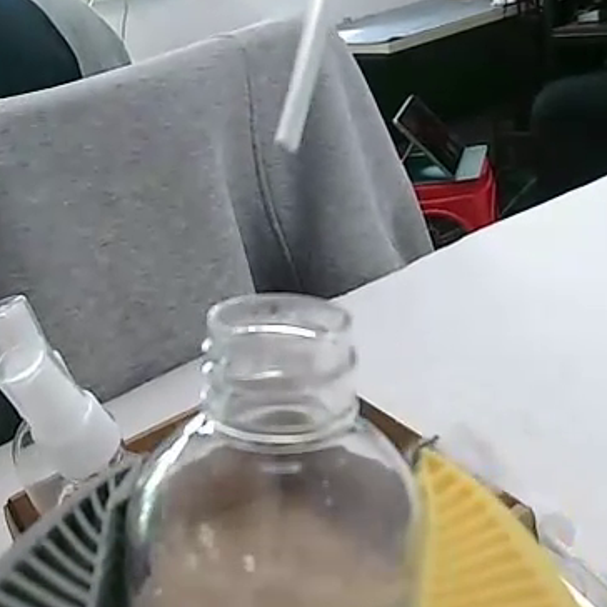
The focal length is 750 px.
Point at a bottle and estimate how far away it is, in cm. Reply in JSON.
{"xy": [274, 524], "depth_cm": 9.4}
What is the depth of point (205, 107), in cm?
50.9
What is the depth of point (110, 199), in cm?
48.1
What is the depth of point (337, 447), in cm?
9.7
